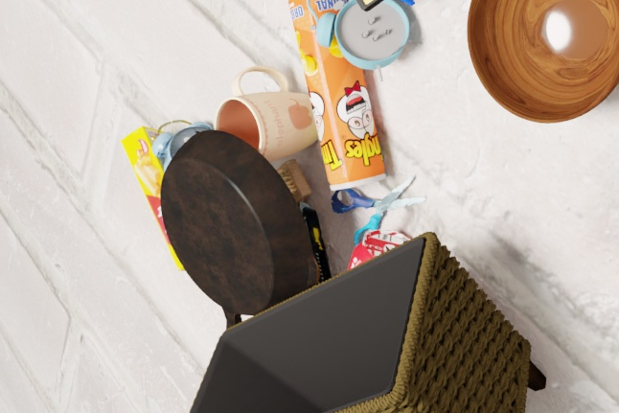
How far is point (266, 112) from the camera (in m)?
0.962
